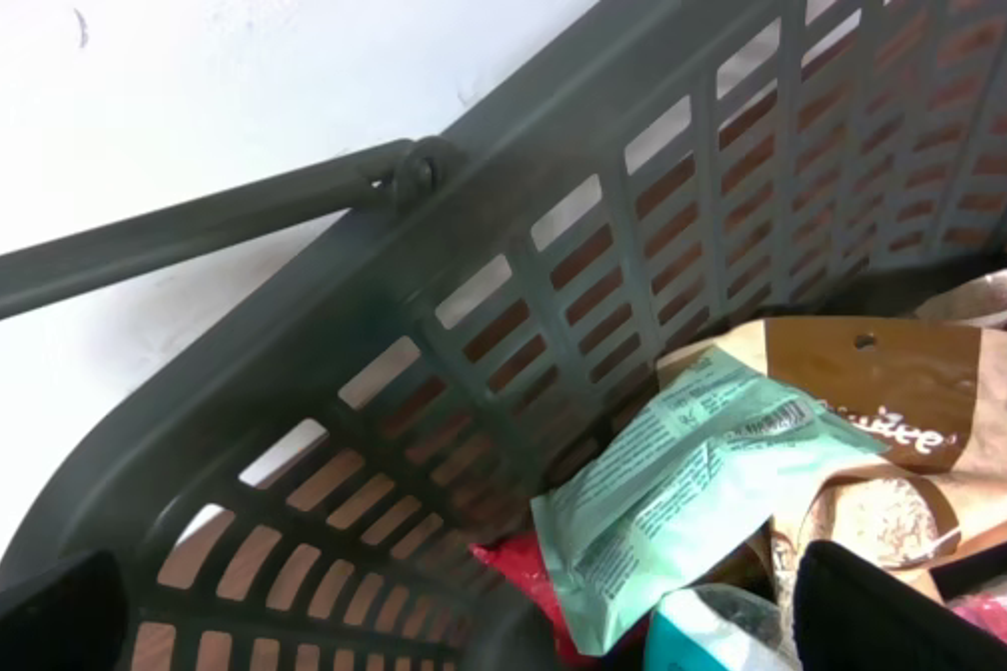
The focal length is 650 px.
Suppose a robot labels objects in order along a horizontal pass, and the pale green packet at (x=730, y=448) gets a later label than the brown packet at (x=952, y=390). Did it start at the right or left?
right

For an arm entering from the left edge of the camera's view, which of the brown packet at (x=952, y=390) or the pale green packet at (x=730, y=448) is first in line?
the pale green packet

